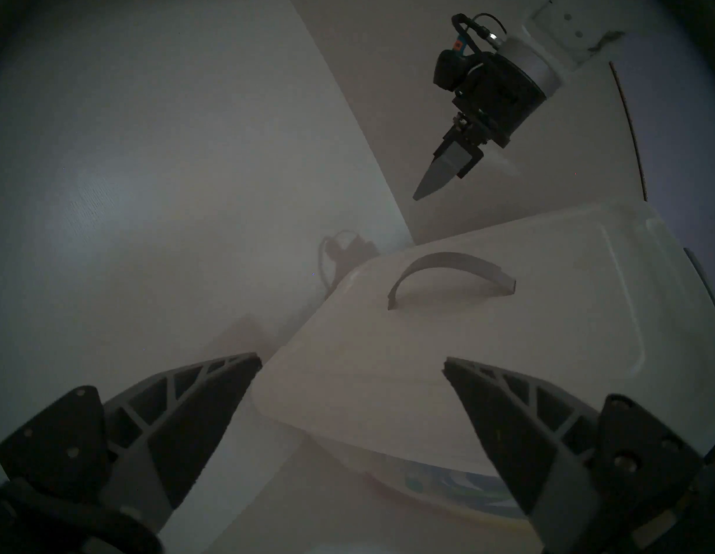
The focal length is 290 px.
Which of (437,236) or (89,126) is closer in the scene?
(89,126)

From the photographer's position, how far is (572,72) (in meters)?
0.23

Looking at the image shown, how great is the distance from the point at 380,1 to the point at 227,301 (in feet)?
2.09

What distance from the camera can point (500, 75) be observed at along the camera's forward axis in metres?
0.25

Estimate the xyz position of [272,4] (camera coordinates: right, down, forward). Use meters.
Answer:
(-0.188, -0.611, 0.526)

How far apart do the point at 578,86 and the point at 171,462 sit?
640 millimetres

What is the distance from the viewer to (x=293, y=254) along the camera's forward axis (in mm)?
536

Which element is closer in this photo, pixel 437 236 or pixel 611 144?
pixel 611 144

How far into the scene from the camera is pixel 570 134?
1.452 ft

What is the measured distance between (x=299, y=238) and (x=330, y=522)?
1.539 feet

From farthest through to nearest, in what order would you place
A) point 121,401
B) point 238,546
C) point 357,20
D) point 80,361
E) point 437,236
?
point 437,236 > point 357,20 > point 238,546 > point 80,361 > point 121,401

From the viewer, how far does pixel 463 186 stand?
62.5cm

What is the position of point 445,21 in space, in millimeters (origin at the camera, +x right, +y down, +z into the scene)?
(162, -464, 442)

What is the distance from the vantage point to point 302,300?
1.777 ft

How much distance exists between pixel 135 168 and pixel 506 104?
0.48 meters

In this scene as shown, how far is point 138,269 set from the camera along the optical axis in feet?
1.19

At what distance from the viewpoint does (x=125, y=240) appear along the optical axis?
35.1 centimetres
